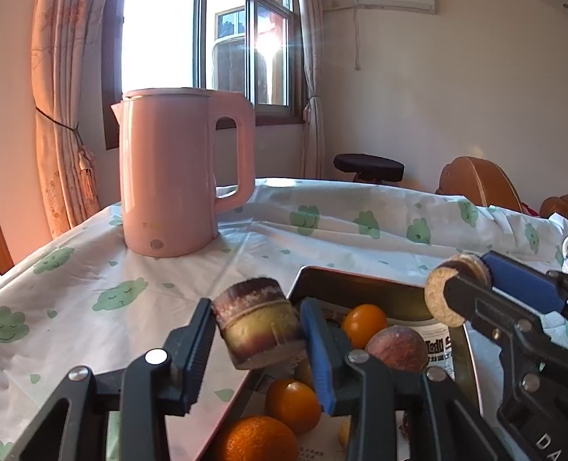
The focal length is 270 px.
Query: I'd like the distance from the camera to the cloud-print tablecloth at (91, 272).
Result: Close to 26.2 cm.
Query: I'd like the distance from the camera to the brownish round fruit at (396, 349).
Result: Close to 15.5 cm.
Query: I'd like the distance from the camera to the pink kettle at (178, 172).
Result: Close to 30.1 cm.
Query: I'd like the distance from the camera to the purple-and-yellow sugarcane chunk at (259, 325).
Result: Close to 9.2 cm.
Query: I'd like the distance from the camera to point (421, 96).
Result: Close to 198.8 cm.
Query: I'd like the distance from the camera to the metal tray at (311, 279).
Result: Close to 24.3 cm.
